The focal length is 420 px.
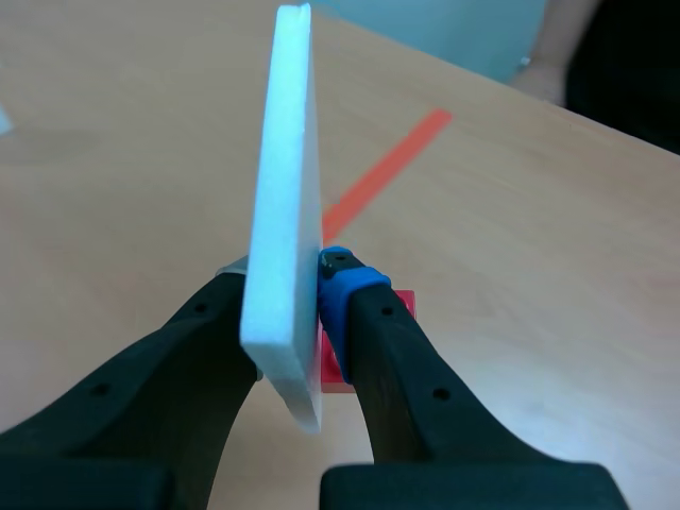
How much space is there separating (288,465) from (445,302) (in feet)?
0.47

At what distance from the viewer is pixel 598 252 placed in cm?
33.0

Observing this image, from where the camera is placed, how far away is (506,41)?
0.85 meters

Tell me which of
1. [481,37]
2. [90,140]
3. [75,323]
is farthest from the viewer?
[481,37]

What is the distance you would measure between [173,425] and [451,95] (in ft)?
1.52

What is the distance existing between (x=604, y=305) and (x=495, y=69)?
0.76 m

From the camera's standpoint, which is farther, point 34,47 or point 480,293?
point 34,47

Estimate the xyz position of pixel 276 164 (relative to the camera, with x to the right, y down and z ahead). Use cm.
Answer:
(-1.4, -1.7, 8.1)

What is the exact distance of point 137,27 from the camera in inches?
19.37

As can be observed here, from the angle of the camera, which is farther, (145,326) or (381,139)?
(381,139)

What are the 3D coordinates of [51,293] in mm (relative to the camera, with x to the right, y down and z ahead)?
(-187, 26, 261)

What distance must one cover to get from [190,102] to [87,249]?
7.44 inches

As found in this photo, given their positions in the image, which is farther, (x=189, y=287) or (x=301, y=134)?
(x=189, y=287)

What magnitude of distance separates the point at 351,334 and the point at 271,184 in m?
0.04

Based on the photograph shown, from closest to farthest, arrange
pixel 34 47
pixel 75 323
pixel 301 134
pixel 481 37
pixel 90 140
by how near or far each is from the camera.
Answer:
pixel 301 134 < pixel 75 323 < pixel 90 140 < pixel 34 47 < pixel 481 37

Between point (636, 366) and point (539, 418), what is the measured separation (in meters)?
0.09

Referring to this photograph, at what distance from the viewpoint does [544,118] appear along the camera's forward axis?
44.8 centimetres

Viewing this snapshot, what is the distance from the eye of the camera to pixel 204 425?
0.278ft

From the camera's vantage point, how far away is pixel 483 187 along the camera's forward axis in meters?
0.37

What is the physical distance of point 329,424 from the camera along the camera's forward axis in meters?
0.23

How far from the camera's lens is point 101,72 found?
42.2 centimetres

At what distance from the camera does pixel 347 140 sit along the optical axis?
1.276ft

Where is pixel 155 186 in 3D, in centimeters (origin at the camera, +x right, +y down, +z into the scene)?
(-15.2, -5.3, 32.8)
